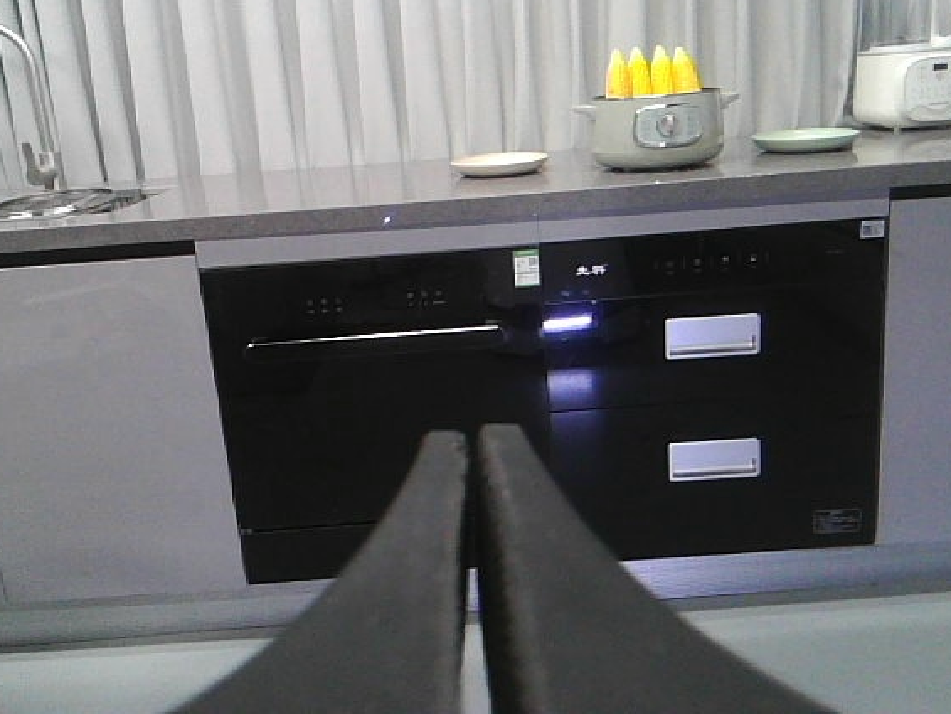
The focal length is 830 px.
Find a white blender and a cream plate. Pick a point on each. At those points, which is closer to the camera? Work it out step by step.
White blender: at (913, 41), depth ~ 181.9 cm
Cream plate: at (499, 164), depth ~ 159.9 cm
Compare the depths: 159.9 < 181.9
Closer to the camera: cream plate
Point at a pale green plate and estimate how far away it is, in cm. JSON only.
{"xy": [803, 140], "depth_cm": 156.3}
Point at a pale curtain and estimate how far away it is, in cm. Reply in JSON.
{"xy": [371, 26], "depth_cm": 193.2}
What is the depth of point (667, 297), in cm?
144.0
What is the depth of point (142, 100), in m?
1.995
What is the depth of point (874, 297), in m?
1.438
